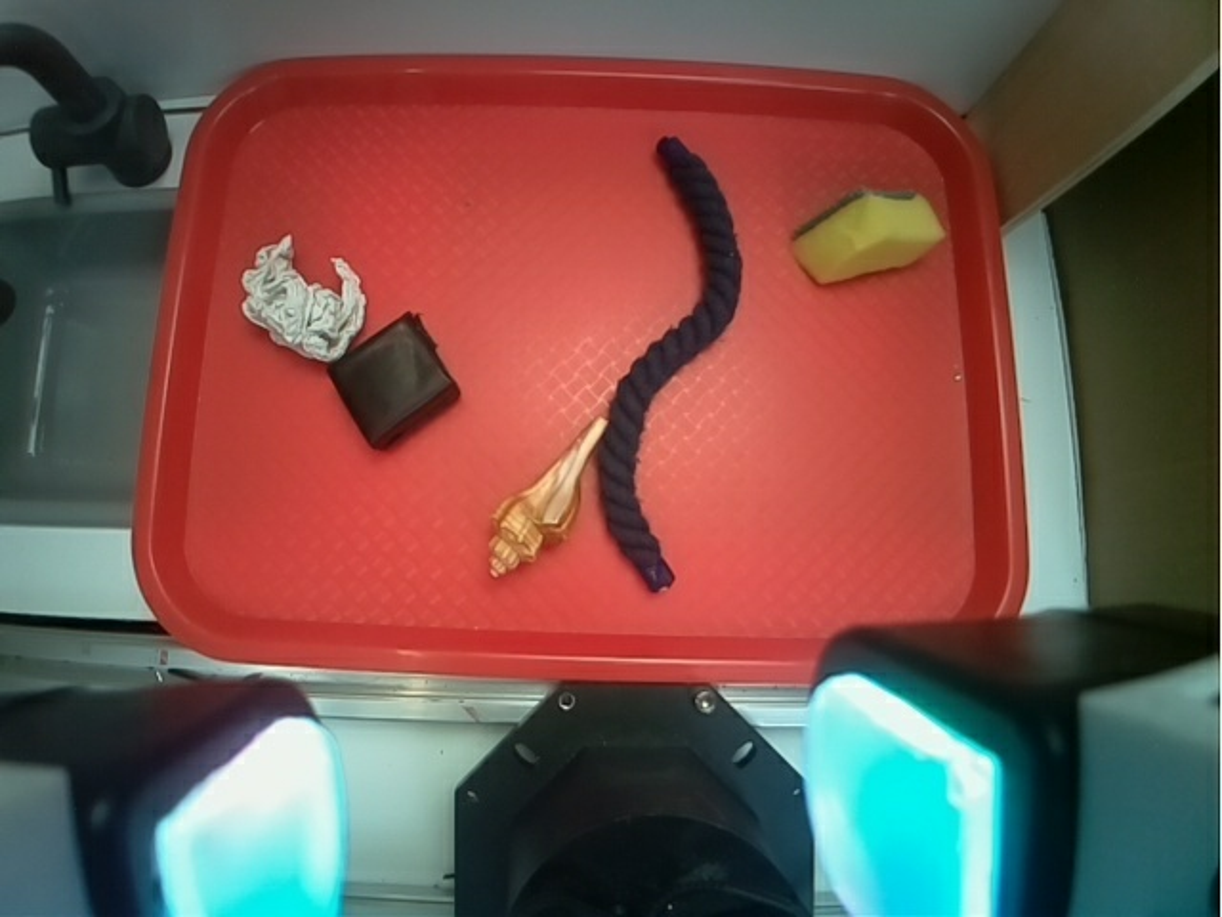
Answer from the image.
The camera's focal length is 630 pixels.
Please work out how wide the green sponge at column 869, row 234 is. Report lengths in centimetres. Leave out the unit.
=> 4.0
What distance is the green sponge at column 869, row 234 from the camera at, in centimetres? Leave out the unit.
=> 28.6
